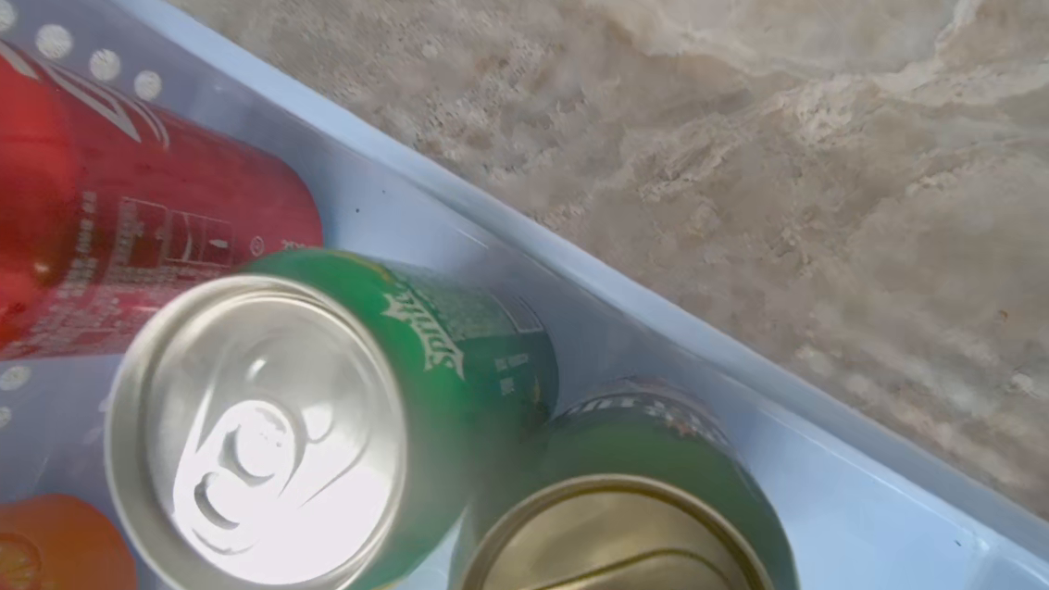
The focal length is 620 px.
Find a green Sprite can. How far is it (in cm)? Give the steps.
Pixel: (326, 393)
Edge pixels: (177, 297), (447, 531)
Size in the image = sqrt((447 - 177)**2 + (531 - 297)**2) = 357 px
True size ~ 6.1 cm
Distance = focal length * true size / size in the image = 620 * 6.1 / 357 = 10.6 cm
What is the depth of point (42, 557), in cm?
20.4
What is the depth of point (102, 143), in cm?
13.6
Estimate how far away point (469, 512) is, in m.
0.117
